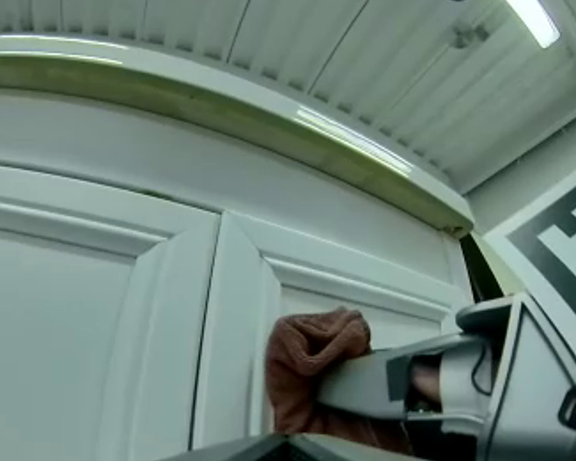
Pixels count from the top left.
From the camera, point (263, 222) is more distant than point (305, 428) by 86 mm.
Measured in 3D, the distance from point (249, 332) to point (263, 222) is 89 mm.
In the real scene, point (305, 428) and point (64, 236) are separated by 201 mm, point to point.
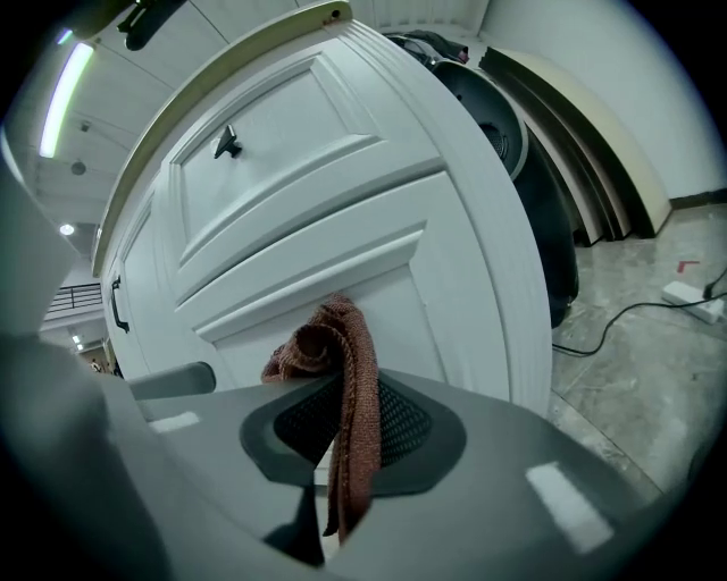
Measured in 3D, the distance from point (408, 226) to point (523, 267) is 93 mm.
In the real scene, point (516, 321) and point (212, 229) are separated by 264 mm, point to point.
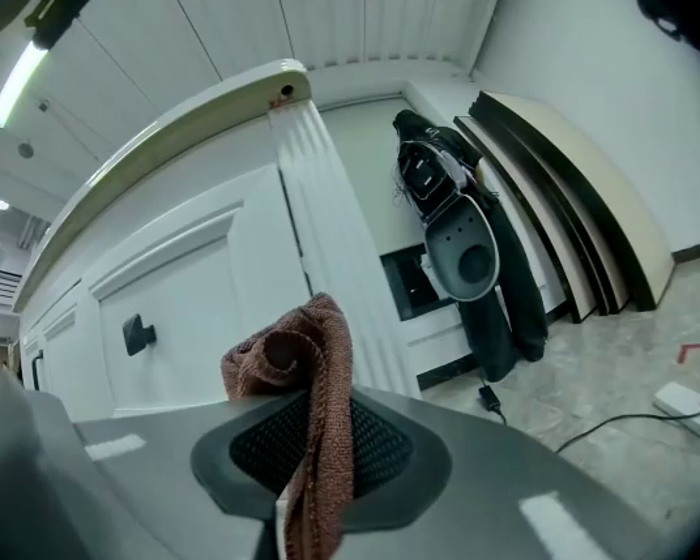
Measured in 3D, the distance from point (336, 384) to point (186, 302) is 135 mm.
In the real scene, point (226, 320) and point (217, 184) are separated by 125 mm, point to point.
